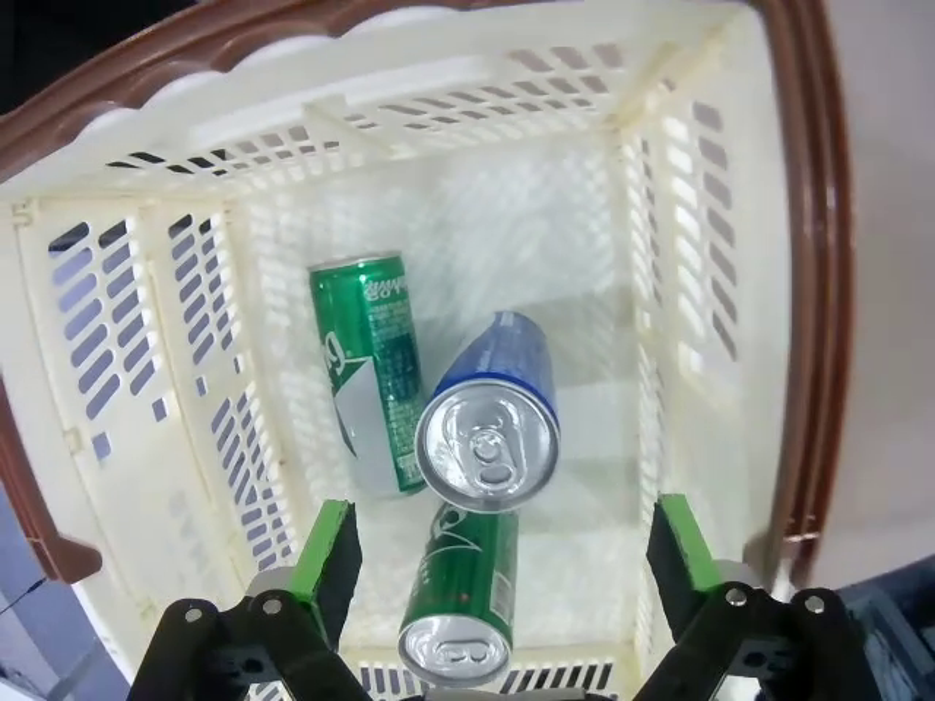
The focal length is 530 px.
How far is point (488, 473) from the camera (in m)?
0.186
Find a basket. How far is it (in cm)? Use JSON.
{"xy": [602, 168], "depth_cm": 27.1}
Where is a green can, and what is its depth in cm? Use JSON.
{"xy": [358, 292], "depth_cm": 25.6}
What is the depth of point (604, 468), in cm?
31.9
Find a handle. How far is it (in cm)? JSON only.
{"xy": [66, 561], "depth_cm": 14.6}
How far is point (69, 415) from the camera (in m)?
0.163
